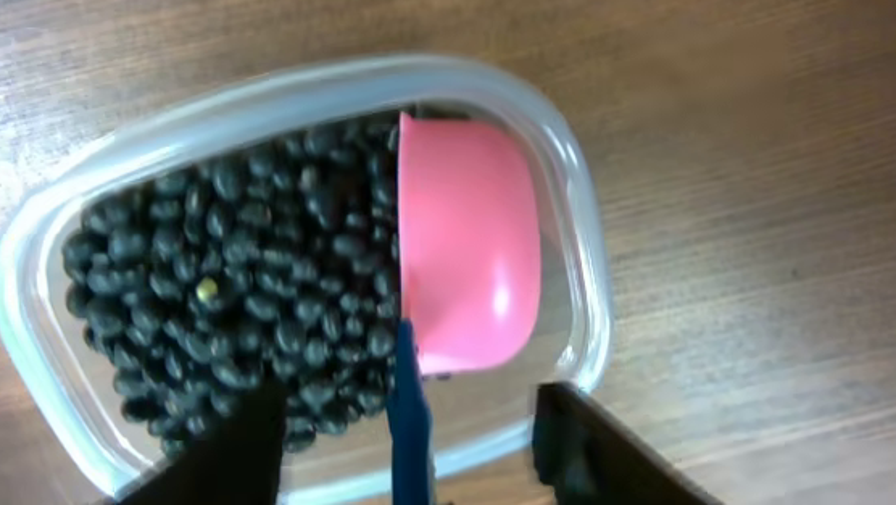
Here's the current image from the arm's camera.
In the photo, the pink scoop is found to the right of the gripper.
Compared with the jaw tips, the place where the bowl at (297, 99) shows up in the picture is higher.
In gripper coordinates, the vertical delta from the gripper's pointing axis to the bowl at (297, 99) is 4.5 cm up.
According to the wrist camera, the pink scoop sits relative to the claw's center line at 1.6 cm up.
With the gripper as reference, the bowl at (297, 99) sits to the left.
